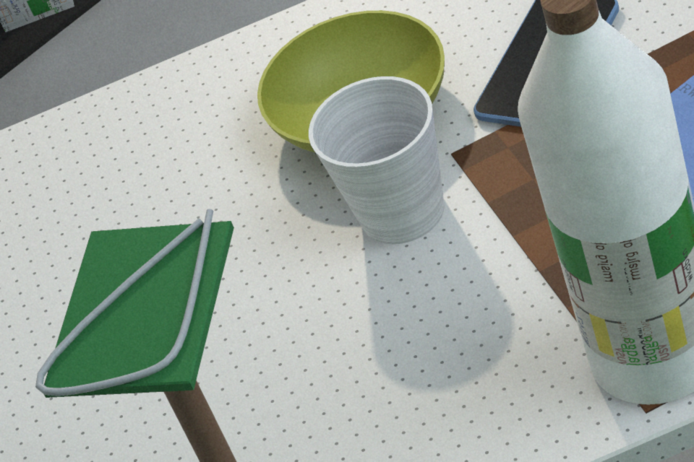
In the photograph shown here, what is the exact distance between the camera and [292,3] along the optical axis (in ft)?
8.941

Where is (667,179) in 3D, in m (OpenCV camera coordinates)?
(0.187, -0.030, 1.225)

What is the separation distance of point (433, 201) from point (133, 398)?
0.831 feet

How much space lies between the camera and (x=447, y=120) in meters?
1.586

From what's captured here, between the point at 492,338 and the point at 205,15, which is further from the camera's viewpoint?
the point at 205,15

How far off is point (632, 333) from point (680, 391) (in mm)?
68

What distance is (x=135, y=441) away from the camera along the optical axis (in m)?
1.447

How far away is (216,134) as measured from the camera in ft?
5.398

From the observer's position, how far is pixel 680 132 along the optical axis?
1497mm

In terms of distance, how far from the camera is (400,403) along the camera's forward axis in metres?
1.408

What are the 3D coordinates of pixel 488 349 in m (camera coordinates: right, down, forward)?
(0.095, 0.080, 1.421)

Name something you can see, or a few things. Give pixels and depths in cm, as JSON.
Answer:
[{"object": "bowl", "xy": [344, 63], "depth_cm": 164.6}, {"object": "cup", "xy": [374, 133], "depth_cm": 152.2}]

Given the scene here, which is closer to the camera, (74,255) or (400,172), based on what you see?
(400,172)

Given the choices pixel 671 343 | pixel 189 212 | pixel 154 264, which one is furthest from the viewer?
pixel 189 212

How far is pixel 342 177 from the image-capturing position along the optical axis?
4.785 feet

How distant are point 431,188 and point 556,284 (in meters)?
0.115

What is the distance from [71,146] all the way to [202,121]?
4.33 inches

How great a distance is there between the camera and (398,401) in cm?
141.0
